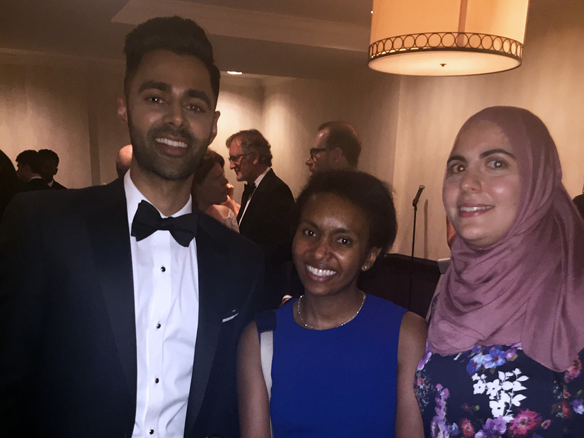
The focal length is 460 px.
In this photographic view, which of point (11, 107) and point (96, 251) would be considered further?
point (11, 107)

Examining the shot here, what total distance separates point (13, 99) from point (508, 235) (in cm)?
780

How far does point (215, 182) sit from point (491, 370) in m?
2.50

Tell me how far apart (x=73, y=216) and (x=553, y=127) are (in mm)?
4158

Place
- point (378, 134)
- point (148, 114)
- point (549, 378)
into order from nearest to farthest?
point (549, 378)
point (148, 114)
point (378, 134)

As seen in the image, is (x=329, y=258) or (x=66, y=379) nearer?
(x=66, y=379)

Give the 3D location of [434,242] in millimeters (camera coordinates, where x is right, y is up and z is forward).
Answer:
(1678, -279, 5383)

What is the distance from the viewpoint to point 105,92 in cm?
770

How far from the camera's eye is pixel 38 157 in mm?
4617

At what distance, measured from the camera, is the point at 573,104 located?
153 inches

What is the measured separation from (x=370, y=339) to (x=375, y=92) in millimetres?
5190

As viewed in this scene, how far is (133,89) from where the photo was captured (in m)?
1.35

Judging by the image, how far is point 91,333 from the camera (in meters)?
1.17

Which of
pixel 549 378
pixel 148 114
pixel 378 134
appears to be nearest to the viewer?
pixel 549 378

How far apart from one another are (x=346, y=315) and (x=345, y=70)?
5719 mm

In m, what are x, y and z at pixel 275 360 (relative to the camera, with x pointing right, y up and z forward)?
(-0.05, -0.46, 1.48)

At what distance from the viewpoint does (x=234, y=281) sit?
1415mm

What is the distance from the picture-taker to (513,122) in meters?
1.27

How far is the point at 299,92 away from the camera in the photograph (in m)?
8.05

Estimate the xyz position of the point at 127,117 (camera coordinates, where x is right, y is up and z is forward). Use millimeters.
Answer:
(-500, 307, 1383)

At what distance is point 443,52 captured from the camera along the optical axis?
2266mm

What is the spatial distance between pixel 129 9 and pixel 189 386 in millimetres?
4454

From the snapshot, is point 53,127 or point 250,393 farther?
point 53,127
